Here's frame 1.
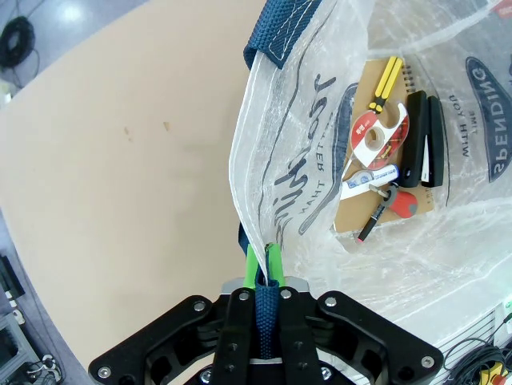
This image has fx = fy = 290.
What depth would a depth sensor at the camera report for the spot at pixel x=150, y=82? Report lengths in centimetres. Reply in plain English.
Around 35.1 cm.
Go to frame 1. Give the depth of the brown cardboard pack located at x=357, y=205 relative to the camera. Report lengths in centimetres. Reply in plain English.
I'd say 34.4 cm.
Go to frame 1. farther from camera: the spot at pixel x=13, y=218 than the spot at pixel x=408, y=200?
Yes.
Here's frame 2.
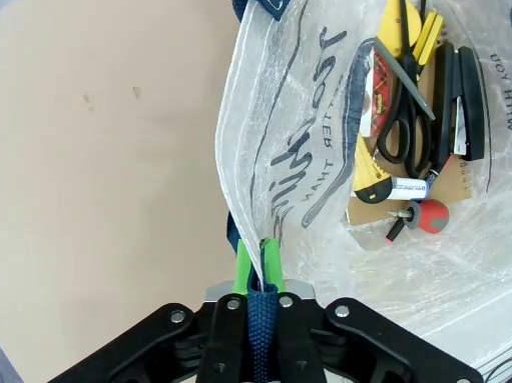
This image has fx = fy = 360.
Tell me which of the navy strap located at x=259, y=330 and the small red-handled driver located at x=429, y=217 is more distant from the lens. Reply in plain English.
The small red-handled driver sits farther back.
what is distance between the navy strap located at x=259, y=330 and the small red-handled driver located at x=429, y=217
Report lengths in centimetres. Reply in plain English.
About 27.5 cm apart.
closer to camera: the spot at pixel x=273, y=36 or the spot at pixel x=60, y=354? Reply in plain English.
Going with the spot at pixel x=273, y=36.
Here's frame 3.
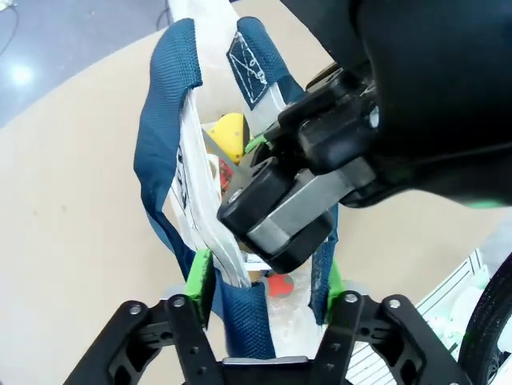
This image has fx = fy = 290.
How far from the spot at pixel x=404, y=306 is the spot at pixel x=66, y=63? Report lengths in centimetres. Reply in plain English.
It's about 172.1 cm.
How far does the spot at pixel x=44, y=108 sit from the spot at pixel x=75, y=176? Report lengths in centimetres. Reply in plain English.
The distance is about 13.9 cm.
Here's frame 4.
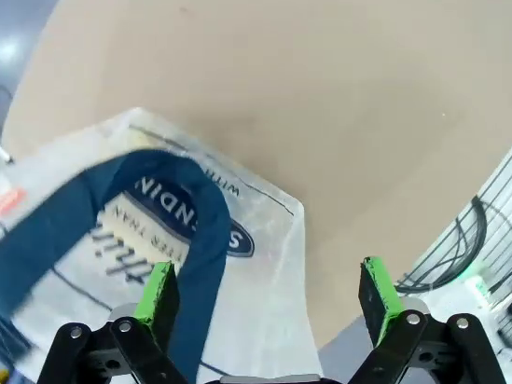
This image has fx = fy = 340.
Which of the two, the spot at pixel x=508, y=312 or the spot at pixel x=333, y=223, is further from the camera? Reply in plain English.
The spot at pixel x=508, y=312 lies farther out.
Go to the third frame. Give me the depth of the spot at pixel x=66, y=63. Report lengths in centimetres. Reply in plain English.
121.2 cm.
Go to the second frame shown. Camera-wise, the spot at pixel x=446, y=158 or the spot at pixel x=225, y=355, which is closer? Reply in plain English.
The spot at pixel x=225, y=355, I think.
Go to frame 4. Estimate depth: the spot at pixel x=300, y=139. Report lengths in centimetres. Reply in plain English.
Looks like 38.1 cm.
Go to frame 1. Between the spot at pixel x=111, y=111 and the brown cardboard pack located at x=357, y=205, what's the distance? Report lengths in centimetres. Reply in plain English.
Best guess: 35.0 cm.
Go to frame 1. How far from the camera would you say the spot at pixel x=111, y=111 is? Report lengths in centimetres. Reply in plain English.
It's about 35.8 cm away.
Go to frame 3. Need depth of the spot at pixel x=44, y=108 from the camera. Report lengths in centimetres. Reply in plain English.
The spot at pixel x=44, y=108 sits about 36.9 cm away.
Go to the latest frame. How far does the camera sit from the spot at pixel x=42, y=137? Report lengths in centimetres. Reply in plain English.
Roughly 41.6 cm.
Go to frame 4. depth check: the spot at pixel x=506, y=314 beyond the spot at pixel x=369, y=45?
Yes.
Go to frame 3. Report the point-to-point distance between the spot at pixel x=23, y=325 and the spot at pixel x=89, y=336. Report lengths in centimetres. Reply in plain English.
About 14.3 cm apart.
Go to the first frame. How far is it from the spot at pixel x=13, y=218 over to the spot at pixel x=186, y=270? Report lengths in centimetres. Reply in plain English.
Best guess: 34.9 cm.
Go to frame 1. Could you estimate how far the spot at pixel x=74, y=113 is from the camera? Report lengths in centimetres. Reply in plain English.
I'd say 36.1 cm.
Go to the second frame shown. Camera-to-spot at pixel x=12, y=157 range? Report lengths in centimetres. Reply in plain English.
Roughly 36.8 cm.
